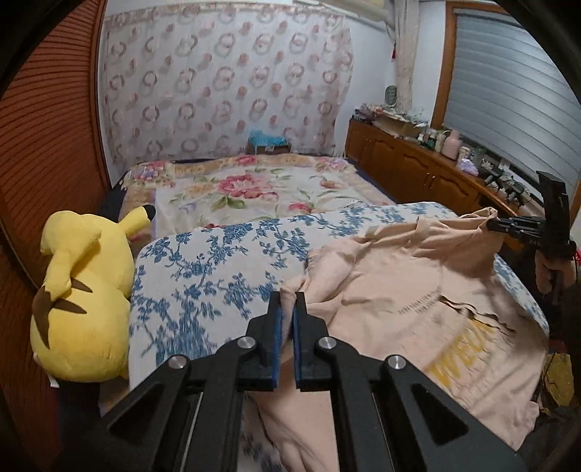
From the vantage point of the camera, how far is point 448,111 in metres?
1.350

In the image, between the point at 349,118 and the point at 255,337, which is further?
the point at 349,118

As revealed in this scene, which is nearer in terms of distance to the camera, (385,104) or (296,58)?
(296,58)

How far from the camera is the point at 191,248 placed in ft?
0.919

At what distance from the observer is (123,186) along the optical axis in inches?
34.70

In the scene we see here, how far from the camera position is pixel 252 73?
1.471 metres

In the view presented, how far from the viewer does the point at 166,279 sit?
0.775ft

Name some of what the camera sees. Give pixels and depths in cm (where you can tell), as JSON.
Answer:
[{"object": "blanket", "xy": [261, 189], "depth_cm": 101.6}, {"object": "cabinet", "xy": [410, 163], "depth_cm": 145.2}, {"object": "plush toy", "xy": [83, 291]}]

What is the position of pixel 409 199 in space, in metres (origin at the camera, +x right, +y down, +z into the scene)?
(0.945, -0.326, 1.546)

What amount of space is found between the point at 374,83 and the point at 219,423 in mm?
2625

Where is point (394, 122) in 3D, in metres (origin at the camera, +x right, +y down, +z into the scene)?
(0.875, -0.979, 1.507)

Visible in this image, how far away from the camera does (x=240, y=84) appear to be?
150.3 cm

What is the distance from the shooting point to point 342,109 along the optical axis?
6.311 ft

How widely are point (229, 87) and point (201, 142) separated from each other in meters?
0.545

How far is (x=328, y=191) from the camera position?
3.519ft

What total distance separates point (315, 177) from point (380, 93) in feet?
5.455

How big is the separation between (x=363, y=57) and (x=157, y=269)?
2474 millimetres

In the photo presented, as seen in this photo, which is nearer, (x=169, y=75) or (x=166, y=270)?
(x=166, y=270)
